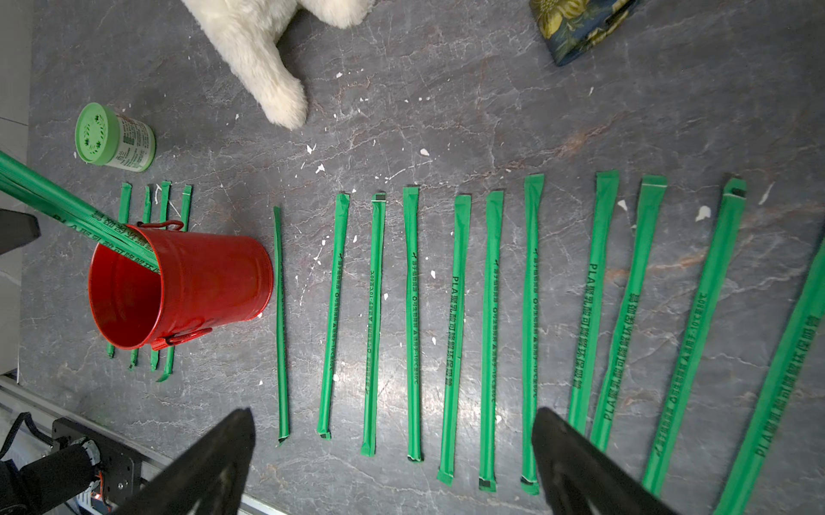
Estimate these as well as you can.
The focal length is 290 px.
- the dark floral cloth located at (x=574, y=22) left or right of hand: right
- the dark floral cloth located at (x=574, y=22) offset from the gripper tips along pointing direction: 19.8 cm
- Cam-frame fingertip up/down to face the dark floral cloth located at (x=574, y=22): up
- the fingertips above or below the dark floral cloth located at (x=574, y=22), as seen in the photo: below
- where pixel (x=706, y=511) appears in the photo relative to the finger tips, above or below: below
